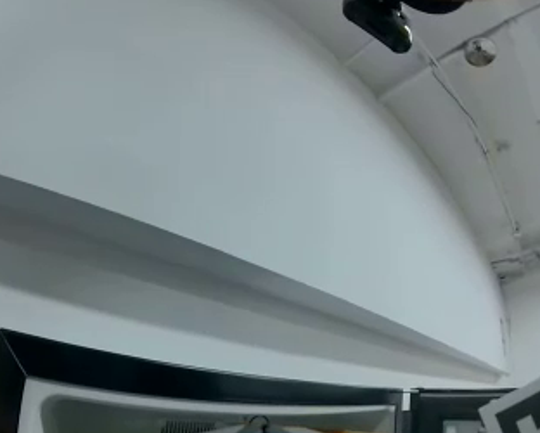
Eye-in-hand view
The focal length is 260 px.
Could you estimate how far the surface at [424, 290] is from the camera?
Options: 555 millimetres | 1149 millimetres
1149 millimetres
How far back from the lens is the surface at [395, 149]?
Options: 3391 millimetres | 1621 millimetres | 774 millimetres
1621 millimetres
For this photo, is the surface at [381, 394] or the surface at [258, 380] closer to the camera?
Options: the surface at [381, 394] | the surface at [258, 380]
the surface at [258, 380]
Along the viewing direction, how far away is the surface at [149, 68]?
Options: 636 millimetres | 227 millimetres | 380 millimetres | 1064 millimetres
636 millimetres
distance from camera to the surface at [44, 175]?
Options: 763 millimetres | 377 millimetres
377 millimetres
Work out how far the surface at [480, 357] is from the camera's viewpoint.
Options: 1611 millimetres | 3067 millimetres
1611 millimetres
